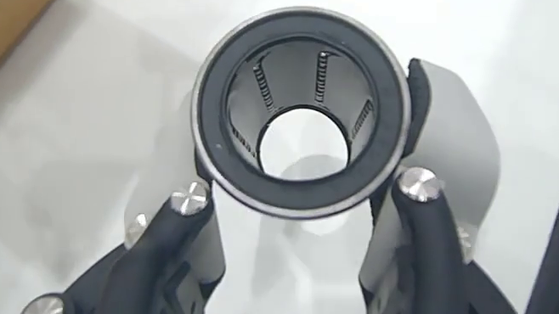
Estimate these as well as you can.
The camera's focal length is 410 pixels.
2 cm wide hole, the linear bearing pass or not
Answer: no
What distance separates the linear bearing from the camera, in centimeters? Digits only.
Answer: 9.5
